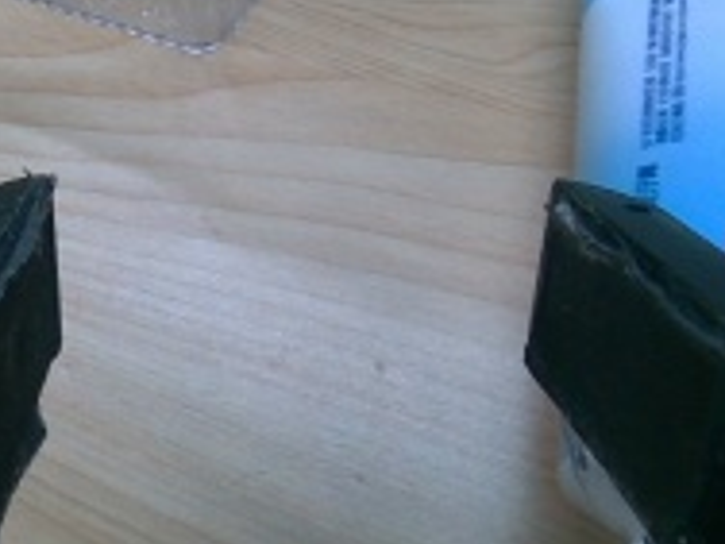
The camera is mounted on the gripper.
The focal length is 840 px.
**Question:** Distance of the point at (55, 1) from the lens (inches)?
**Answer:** Approx. 8.5 inches.

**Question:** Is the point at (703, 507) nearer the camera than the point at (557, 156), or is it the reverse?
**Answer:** The point at (703, 507).

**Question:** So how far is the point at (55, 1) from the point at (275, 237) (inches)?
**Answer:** Approx. 3.9 inches.

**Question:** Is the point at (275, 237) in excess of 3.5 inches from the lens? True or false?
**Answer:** True.

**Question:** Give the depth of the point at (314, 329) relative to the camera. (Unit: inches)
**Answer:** Approx. 6.7 inches.

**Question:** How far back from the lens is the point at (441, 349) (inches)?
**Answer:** Approx. 6.7 inches.

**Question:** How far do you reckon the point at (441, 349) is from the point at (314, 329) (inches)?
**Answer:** Approx. 1.0 inches.

